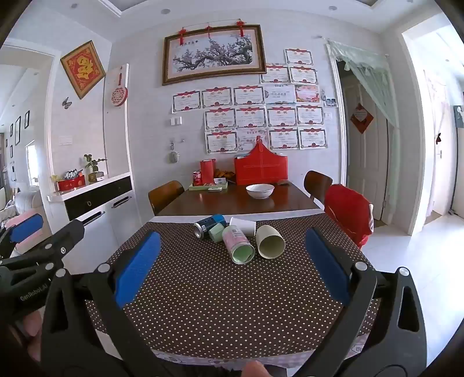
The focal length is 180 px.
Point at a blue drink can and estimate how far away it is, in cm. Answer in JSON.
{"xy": [203, 225], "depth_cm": 61.3}
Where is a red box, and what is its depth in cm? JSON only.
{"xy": [261, 166], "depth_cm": 137.2}
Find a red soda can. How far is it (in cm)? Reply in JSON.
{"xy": [197, 174], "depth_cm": 144.1}
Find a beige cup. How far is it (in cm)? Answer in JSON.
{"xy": [269, 241], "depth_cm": 50.6}
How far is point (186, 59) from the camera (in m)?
1.397
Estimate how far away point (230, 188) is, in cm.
132.6
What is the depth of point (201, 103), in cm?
149.7
